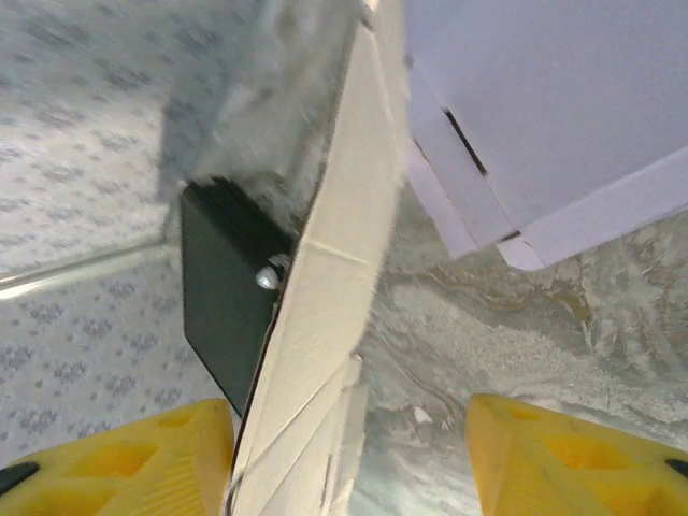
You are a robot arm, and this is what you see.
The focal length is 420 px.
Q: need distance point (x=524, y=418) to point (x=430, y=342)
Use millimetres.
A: About 292 millimetres
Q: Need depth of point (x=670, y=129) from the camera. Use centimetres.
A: About 20.0 centimetres
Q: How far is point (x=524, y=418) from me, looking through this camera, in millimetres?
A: About 79 millimetres
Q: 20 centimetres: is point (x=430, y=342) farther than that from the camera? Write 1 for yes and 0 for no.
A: 1
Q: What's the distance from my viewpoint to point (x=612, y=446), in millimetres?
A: About 68 millimetres
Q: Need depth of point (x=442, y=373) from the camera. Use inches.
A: About 14.4 inches
